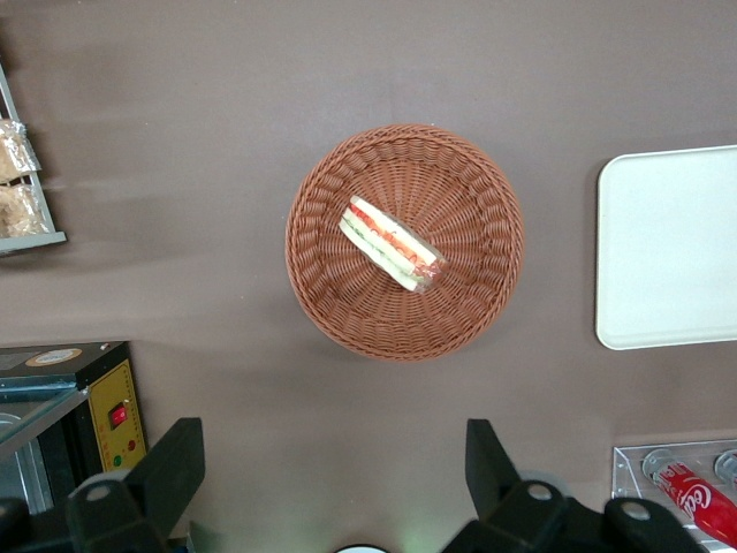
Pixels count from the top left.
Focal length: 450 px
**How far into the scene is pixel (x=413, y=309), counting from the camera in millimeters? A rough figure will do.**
608

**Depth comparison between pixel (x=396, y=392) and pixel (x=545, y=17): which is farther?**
pixel (x=396, y=392)

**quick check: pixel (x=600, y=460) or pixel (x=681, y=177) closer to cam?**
pixel (x=681, y=177)

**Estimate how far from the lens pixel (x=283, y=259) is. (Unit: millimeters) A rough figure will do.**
610

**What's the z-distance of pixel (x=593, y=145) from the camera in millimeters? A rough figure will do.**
576

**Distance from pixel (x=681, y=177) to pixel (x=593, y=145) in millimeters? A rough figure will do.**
125

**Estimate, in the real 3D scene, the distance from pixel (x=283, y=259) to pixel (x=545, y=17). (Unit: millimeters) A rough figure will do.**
449

